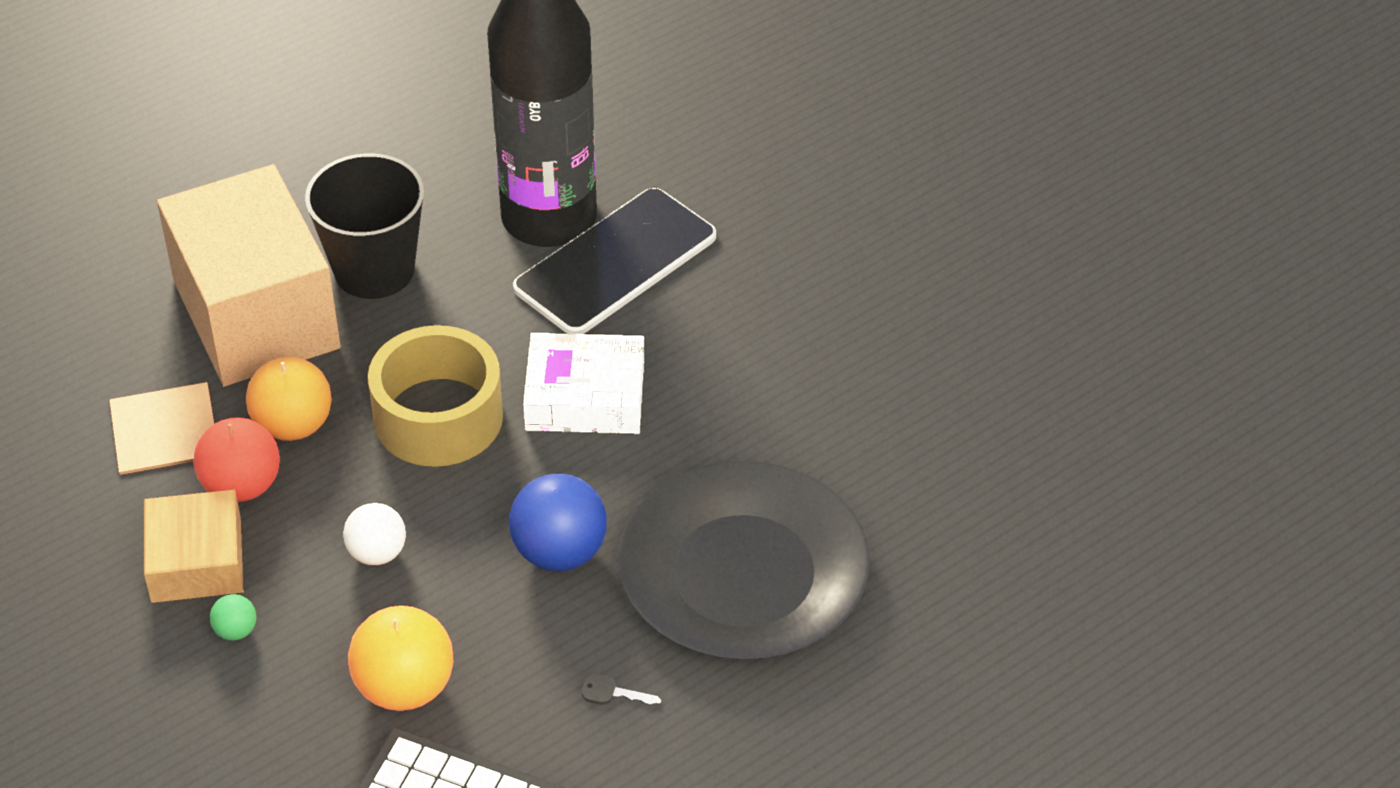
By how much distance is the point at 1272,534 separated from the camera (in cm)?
182.7

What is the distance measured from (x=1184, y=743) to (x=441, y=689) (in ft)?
1.62

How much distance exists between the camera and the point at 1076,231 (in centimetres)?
202.9

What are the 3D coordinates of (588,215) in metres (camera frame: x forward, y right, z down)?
(2.016, -0.087, -0.139)

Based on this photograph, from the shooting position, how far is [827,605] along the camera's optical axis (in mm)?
1768

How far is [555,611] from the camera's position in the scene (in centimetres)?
177.9

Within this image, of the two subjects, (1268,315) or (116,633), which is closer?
(116,633)

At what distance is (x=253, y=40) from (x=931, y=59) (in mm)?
571

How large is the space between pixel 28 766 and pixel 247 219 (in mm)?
444

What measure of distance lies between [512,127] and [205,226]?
23.8 cm

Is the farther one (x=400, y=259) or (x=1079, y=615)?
(x=400, y=259)

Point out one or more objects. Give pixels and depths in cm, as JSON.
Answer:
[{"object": "phone", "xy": [614, 261], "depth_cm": 199.4}, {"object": "ball", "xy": [374, 534], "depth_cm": 177.5}]

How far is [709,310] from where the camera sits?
197.1 cm

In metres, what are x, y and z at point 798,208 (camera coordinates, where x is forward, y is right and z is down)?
(2.045, 0.078, -0.147)

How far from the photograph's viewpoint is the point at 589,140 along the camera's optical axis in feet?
6.44

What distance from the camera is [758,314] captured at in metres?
1.97

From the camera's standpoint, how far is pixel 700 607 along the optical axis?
69.96 inches
